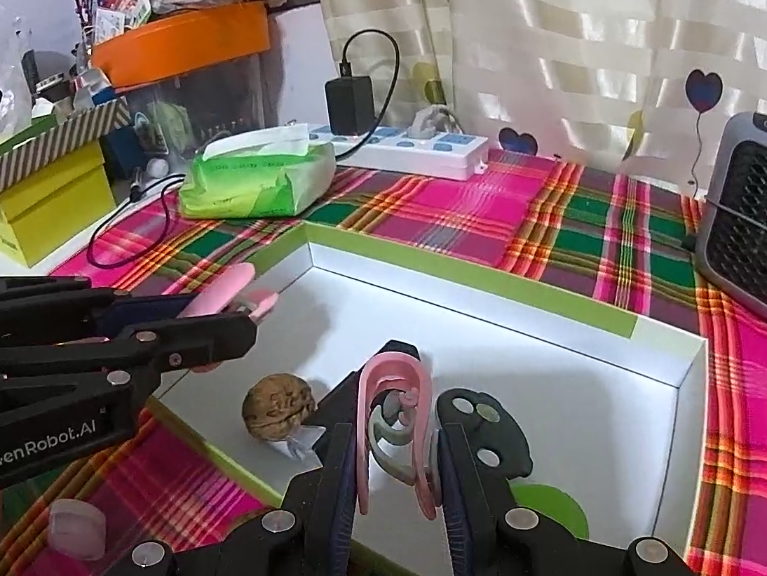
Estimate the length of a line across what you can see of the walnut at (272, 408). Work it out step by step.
Real size ~ 3.2 cm
Edge pixels: (248, 432), (303, 380)
Size in the image = sqrt((303 - 248)**2 + (432 - 380)**2) = 76 px
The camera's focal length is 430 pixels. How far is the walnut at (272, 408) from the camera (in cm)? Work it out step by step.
Distance from the camera = focal length * real size / size in the image = 430 * 3.2 / 76 = 18.1 cm
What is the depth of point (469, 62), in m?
0.40
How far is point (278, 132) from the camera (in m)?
0.34
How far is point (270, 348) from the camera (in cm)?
23.1
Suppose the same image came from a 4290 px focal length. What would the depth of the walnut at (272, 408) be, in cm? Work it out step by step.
Distance from the camera = focal length * real size / size in the image = 4290 * 3.2 / 76 = 180.6 cm
